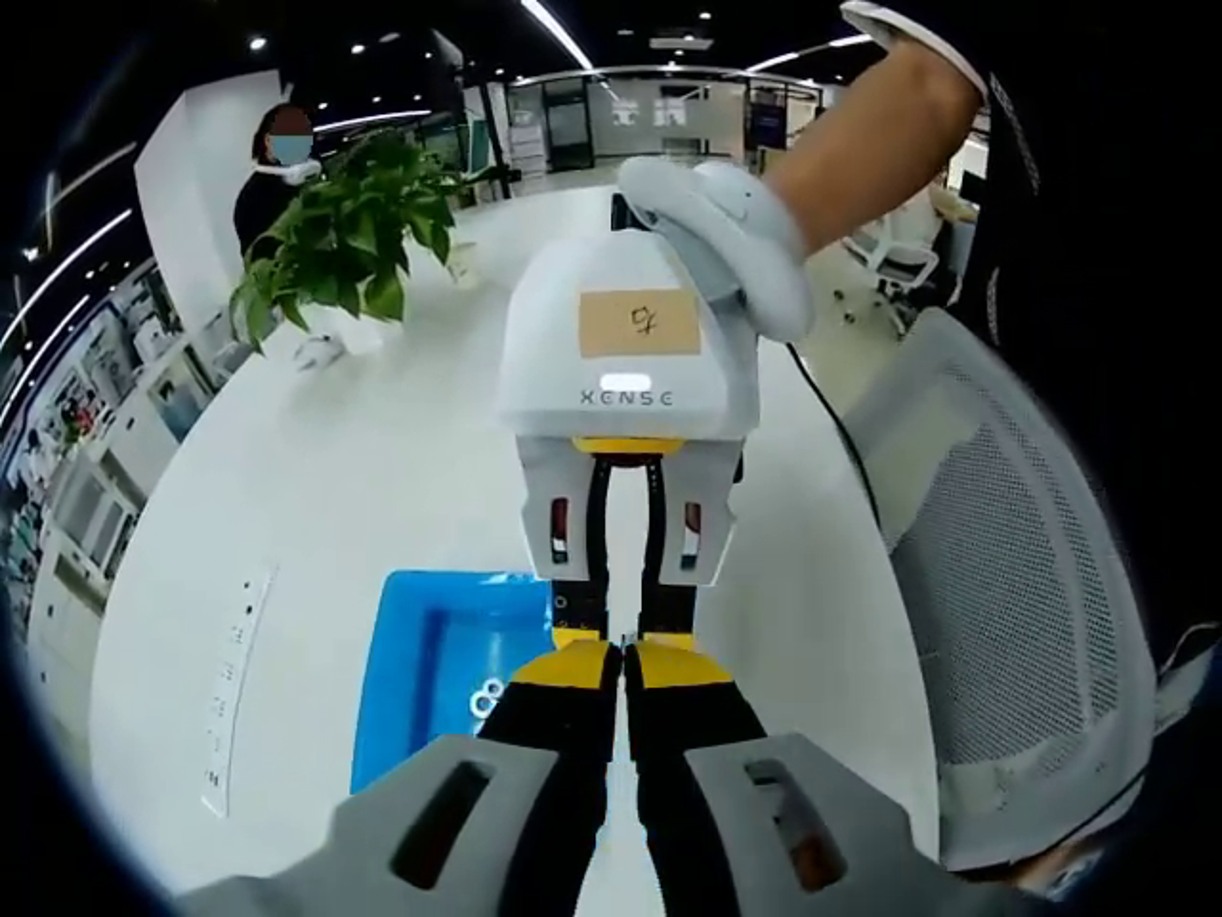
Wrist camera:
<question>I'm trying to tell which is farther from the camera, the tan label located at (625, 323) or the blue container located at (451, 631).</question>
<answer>the blue container</answer>
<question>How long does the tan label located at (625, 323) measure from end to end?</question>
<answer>approximately 2.5 cm</answer>
